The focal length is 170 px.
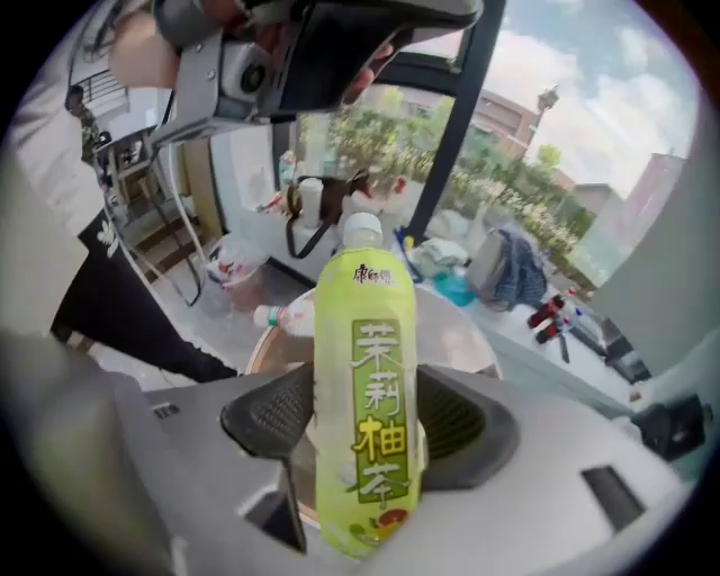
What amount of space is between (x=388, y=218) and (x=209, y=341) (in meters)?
1.07

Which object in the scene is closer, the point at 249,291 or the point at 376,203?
the point at 376,203

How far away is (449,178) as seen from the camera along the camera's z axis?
527 mm

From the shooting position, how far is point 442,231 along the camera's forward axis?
0.91m

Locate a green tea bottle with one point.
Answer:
[367,417]

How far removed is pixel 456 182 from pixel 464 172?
70mm

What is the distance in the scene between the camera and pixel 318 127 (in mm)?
705

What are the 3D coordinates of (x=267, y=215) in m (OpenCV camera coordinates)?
(-0.489, -0.343, 0.757)

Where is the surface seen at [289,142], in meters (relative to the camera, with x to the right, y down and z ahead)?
(-0.410, -0.778, 0.732)

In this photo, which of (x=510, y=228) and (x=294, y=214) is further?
(x=294, y=214)

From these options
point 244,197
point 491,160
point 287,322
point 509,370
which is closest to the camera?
point 287,322

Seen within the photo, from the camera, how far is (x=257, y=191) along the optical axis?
809 millimetres

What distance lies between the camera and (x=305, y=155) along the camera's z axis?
81.1 cm

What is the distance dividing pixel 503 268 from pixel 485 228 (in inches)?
15.73

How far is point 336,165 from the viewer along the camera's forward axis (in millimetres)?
808

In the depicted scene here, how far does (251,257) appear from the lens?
2.233ft

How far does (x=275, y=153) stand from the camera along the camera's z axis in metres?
0.78

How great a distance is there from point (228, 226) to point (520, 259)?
66.90 inches
